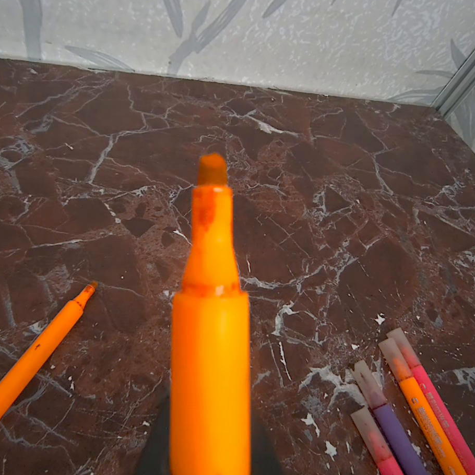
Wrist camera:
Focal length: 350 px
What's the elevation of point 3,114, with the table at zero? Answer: Its height is 0.0 cm.
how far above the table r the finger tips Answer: The drop is 19.0 cm.
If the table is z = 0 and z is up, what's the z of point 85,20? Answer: Its height is 4.3 cm.
